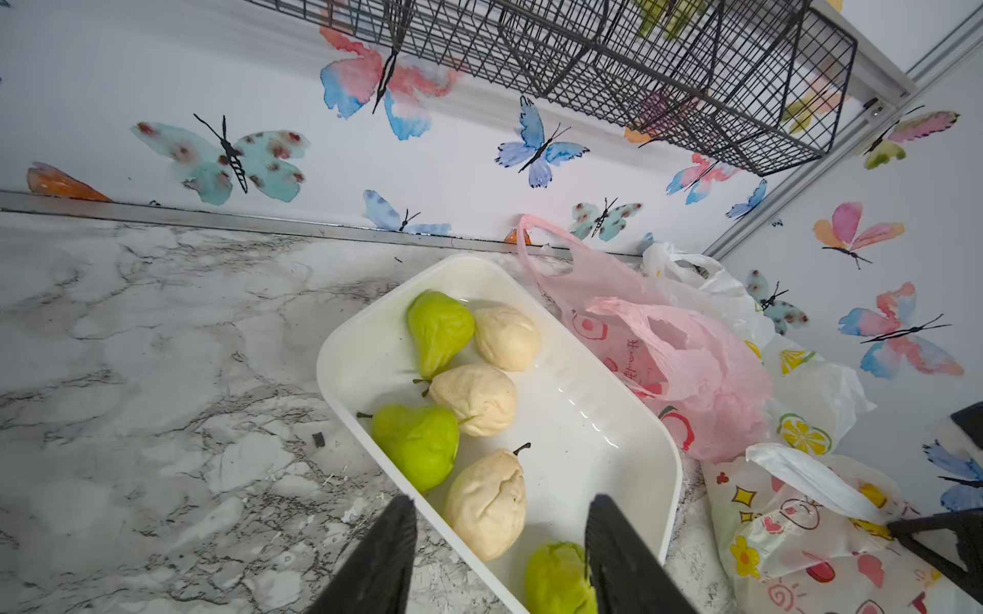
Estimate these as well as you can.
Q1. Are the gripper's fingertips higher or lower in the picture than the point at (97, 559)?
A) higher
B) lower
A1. A

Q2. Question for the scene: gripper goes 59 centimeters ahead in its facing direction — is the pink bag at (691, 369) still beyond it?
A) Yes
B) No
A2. B

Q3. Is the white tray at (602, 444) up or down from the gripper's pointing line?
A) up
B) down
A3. B

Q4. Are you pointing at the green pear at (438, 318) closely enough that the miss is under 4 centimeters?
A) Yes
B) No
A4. B

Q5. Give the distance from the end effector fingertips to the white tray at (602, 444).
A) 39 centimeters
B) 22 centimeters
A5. A

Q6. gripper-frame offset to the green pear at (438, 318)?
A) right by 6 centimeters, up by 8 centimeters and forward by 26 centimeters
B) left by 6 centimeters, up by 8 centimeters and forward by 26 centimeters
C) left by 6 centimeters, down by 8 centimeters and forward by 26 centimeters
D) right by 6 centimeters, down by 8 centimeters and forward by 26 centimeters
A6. C

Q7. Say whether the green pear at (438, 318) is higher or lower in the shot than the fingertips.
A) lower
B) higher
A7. B

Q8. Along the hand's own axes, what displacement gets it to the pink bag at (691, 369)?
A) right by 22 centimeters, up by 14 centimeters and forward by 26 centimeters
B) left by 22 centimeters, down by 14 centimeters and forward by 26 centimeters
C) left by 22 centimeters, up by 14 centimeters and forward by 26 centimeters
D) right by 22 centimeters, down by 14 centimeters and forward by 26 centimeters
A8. D

